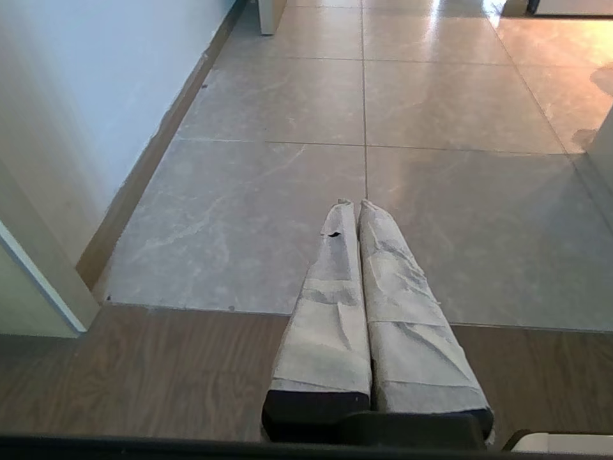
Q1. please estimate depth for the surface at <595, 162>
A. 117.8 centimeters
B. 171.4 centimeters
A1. A. 117.8 centimeters

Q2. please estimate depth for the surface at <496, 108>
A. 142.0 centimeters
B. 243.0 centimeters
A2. A. 142.0 centimeters

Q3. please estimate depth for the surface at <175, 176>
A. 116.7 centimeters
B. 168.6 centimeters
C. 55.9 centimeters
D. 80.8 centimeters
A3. A. 116.7 centimeters

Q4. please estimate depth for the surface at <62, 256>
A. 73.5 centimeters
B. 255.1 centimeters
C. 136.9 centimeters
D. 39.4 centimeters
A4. A. 73.5 centimeters

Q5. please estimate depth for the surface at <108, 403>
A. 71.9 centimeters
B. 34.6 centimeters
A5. A. 71.9 centimeters

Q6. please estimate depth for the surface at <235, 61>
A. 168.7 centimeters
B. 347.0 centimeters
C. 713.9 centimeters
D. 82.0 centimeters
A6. A. 168.7 centimeters

